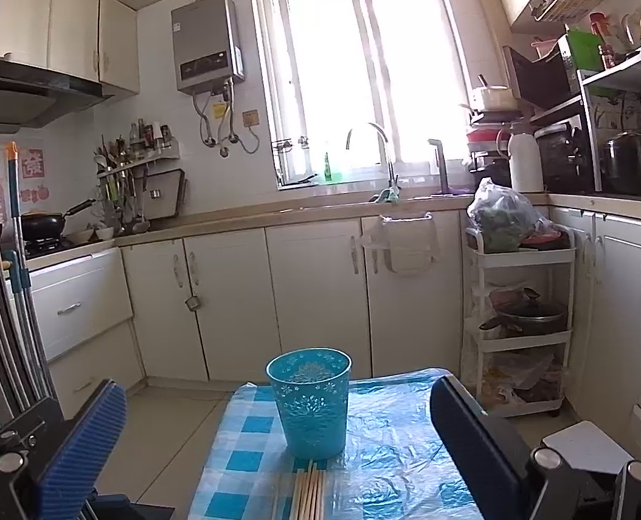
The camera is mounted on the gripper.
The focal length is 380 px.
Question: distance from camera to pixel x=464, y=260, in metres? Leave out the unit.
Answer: 1.338

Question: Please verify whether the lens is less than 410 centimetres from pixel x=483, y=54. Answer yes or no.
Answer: yes

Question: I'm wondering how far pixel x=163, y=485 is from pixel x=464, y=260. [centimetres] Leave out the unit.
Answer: 133.5

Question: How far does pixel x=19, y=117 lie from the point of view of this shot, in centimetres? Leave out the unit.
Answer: 132.7

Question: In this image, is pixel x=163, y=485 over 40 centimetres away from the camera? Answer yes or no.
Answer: yes

